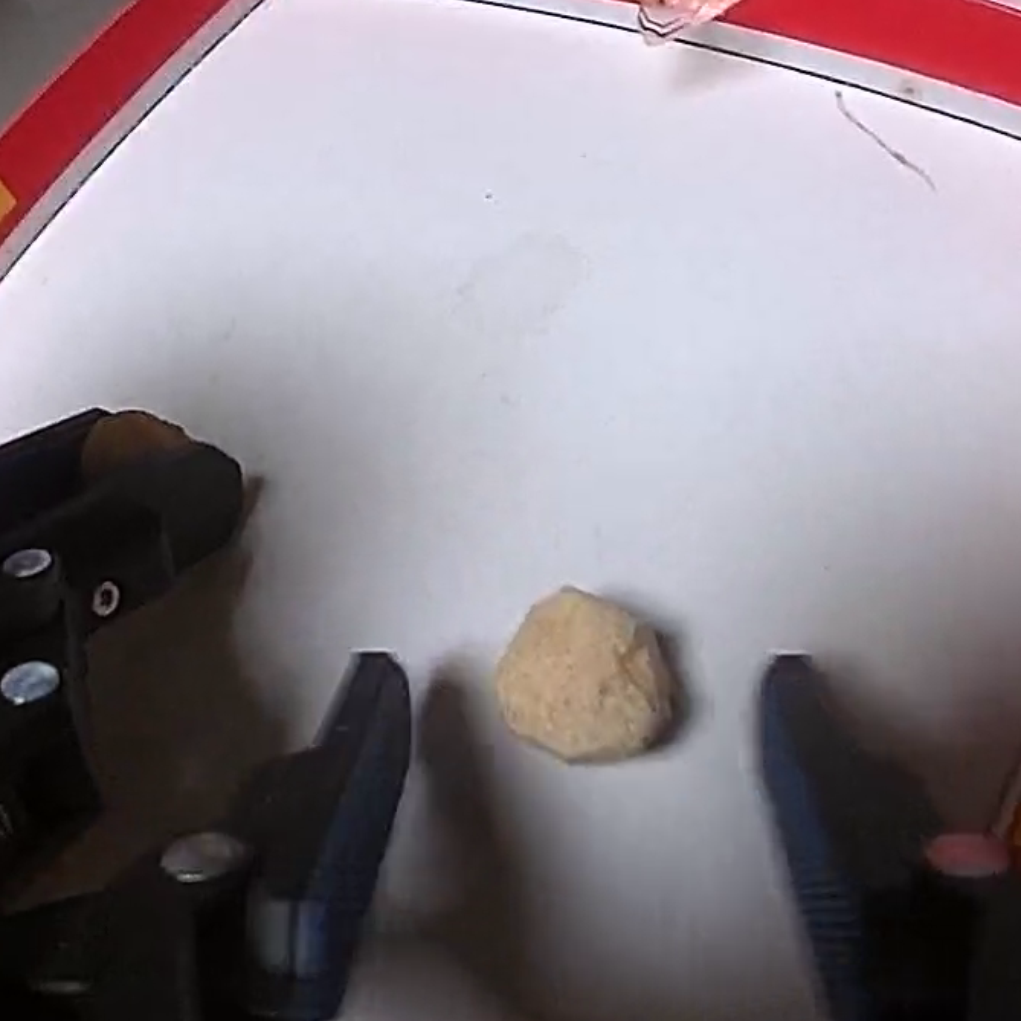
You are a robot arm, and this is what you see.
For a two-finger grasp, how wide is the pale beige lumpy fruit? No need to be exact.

1 inch

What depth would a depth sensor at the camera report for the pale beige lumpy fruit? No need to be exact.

5 inches

